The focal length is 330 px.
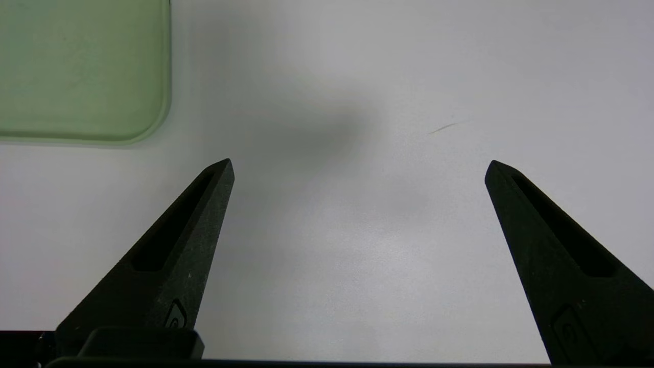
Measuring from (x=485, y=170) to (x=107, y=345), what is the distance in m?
0.25

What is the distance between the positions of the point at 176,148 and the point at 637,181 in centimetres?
35.4

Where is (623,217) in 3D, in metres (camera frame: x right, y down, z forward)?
(0.232, 0.025, 0.260)

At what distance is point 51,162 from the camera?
0.24m

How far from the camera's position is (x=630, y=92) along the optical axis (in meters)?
0.25

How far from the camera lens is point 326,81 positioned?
241 mm

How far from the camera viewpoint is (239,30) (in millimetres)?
235

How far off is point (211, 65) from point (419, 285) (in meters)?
0.23

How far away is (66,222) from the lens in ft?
0.79

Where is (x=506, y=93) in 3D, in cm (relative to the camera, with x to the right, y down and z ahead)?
(13.2, -6.9, 24.7)

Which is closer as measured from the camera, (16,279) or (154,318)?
(154,318)

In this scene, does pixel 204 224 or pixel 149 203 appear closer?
pixel 204 224

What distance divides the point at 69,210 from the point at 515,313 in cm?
35.1

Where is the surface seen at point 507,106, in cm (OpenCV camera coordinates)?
(13.4, -6.0, 24.8)

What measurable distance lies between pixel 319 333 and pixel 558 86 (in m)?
0.26

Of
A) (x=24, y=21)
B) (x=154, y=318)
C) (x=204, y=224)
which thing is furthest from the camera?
(x=24, y=21)

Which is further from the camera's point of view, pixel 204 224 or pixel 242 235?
pixel 242 235

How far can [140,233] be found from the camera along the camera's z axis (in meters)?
0.25

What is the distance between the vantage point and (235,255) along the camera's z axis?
25.0 cm

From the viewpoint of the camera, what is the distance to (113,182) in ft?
0.79

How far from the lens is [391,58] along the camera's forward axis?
24.1cm

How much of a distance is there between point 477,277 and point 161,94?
0.28 metres

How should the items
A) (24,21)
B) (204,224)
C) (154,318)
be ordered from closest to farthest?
(154,318) < (204,224) < (24,21)
